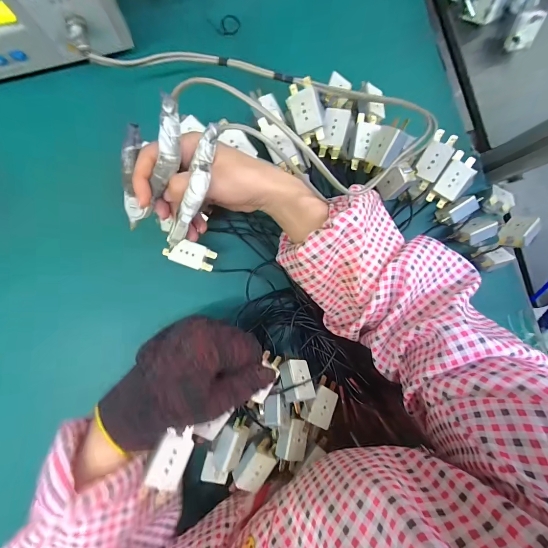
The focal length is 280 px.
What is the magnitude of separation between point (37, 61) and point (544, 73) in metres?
0.712

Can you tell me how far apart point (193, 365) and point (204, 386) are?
1.9 centimetres

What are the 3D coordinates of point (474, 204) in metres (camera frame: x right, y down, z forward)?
(0.240, -0.083, 0.338)

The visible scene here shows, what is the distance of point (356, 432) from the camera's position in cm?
32.5

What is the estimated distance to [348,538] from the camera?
0.547ft

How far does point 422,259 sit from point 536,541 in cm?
19.4

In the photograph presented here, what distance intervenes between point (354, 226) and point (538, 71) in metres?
0.516

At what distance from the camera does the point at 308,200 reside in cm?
26.1

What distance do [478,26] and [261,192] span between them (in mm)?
410

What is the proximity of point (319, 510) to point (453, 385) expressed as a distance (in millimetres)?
131

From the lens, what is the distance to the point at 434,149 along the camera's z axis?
0.304 m

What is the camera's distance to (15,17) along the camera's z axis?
0.272 meters

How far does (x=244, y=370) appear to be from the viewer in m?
0.251

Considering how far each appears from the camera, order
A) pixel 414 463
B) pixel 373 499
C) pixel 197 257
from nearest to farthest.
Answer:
pixel 373 499 < pixel 414 463 < pixel 197 257

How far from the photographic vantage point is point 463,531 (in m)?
0.148

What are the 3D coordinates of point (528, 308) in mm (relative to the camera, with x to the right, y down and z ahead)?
(339, 46, 377)

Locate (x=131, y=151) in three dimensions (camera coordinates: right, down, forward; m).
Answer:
(-0.114, -0.099, 0.227)

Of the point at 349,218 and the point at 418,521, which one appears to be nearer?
the point at 418,521

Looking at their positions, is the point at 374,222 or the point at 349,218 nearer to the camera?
the point at 349,218

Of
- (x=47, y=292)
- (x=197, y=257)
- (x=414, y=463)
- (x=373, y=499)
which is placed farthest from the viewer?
(x=47, y=292)

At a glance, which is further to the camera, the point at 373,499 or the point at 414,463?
the point at 414,463

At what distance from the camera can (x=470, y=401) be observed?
194mm

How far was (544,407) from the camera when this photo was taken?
0.163 meters
